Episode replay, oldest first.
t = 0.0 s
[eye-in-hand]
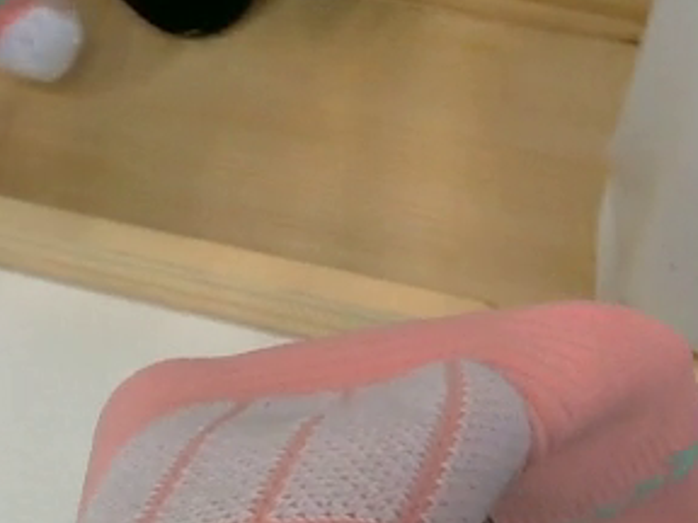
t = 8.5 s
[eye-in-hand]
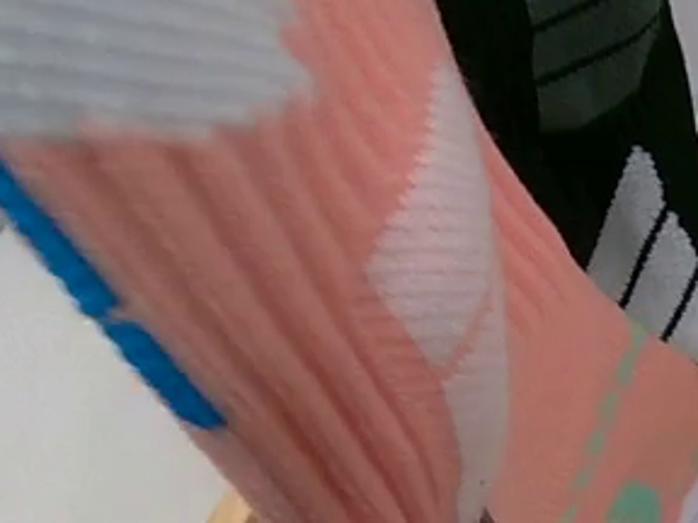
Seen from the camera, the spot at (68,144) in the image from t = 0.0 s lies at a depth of five hundred sixty-four millimetres.
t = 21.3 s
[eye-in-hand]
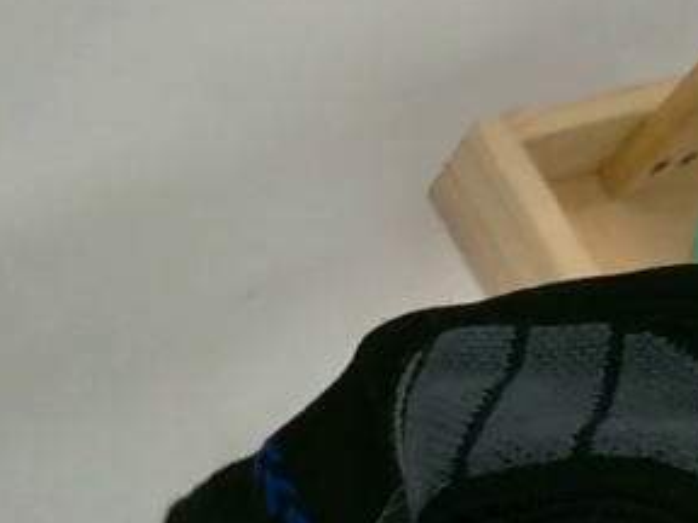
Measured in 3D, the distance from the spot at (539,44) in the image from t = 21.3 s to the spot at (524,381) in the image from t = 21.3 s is four hundred thirteen millimetres.
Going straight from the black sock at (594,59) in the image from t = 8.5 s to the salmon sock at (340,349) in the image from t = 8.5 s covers one hundred forty-six millimetres.
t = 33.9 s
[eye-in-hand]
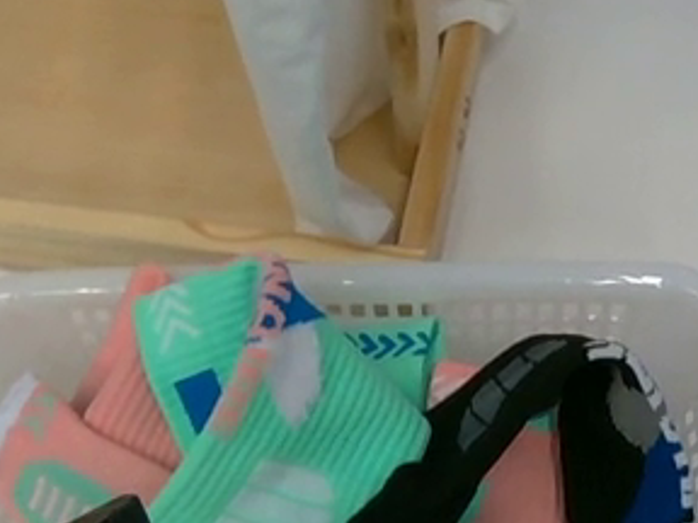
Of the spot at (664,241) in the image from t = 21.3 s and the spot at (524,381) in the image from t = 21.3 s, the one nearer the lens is the spot at (524,381) in the image from t = 21.3 s.
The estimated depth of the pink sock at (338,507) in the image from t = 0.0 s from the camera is ninety-five millimetres.
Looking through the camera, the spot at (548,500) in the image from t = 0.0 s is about one hundred forty-three millimetres away.
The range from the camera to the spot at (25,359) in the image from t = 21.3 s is three hundred twenty-nine millimetres.
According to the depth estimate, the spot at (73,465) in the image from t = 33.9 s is three hundred seventy-six millimetres from the camera.
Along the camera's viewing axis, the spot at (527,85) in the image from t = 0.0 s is five hundred thirty-three millimetres out.
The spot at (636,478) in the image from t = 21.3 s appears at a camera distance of one hundred two millimetres.
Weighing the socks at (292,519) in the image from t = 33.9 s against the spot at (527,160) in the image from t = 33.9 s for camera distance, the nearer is the socks at (292,519) in the image from t = 33.9 s.
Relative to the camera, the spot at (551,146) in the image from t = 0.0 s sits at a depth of five hundred eight millimetres.
